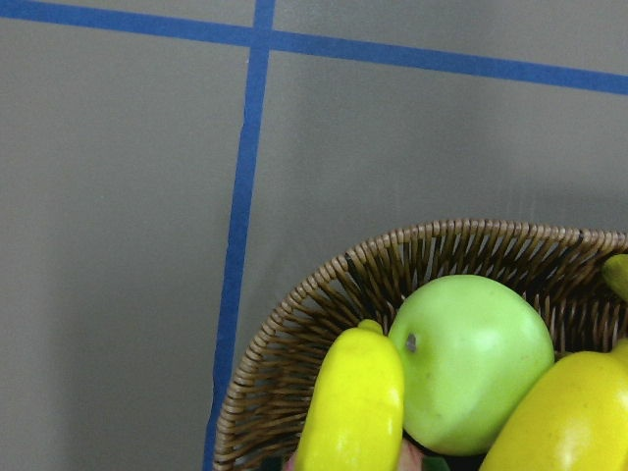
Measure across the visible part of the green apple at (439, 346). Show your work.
True size: about 5.8 cm
Endpoints: (397, 314), (516, 404)
Size in the image = sqrt((516 - 397)^2 + (404 - 314)^2) = 149 px
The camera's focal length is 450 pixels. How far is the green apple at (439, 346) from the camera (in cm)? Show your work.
Distance from the camera = focal length * true size / size in the image = 450 * 5.8 / 149 = 17.5 cm
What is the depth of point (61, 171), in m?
0.236
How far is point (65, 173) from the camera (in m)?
0.236
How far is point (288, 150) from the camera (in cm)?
23.7
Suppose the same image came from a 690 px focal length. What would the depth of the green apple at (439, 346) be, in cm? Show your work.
Distance from the camera = focal length * true size / size in the image = 690 * 5.8 / 149 = 26.9 cm
